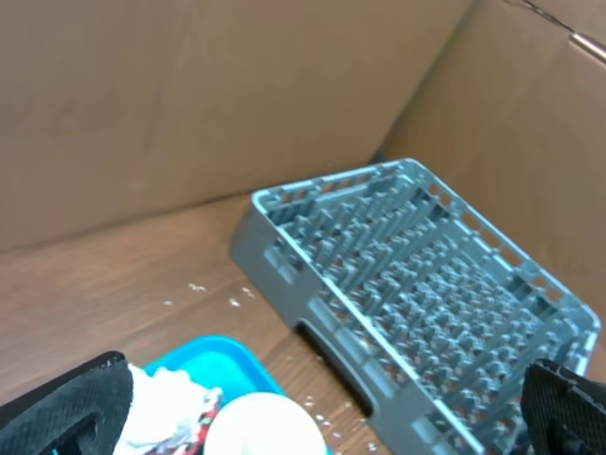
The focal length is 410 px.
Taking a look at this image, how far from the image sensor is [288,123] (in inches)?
27.13

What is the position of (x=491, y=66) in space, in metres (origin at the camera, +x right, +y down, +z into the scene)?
(0.408, -0.348, 0.858)

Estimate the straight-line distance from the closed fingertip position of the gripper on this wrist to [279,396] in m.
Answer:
0.370

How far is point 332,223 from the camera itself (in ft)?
2.368

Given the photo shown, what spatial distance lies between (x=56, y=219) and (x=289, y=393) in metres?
0.354

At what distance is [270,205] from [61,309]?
29.7 cm

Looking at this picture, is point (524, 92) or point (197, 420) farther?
point (524, 92)

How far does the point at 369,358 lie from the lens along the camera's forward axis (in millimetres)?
496

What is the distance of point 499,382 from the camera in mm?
607

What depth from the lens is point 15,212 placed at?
46.7 centimetres

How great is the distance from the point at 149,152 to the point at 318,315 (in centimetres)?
30.1

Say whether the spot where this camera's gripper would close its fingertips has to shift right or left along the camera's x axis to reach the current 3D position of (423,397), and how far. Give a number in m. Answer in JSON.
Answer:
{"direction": "right", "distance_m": 0.131}

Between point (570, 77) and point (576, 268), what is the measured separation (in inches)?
15.57

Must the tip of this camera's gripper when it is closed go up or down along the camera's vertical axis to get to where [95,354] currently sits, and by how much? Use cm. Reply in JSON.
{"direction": "down", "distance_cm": 10.1}

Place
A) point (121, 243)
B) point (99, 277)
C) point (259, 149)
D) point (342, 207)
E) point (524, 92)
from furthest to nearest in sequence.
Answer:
point (524, 92) > point (342, 207) > point (259, 149) > point (121, 243) > point (99, 277)

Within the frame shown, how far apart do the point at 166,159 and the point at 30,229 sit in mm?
176

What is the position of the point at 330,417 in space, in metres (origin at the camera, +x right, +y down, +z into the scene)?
(0.034, 0.232, 0.496)

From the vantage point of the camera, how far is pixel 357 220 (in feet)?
2.509

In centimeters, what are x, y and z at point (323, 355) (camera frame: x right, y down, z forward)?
(2.9, 17.6, 56.0)

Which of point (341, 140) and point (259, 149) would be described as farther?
point (341, 140)

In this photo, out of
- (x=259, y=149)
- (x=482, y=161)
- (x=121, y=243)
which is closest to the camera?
(x=121, y=243)

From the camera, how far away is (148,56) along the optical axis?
435mm

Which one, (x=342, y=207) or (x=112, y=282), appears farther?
(x=342, y=207)

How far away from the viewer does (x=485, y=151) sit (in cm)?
91.0

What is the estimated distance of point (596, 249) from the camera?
31.84 inches

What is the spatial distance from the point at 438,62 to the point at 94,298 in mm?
849

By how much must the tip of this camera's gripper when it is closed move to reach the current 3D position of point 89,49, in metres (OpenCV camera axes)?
(-0.204, -0.200, 0.298)
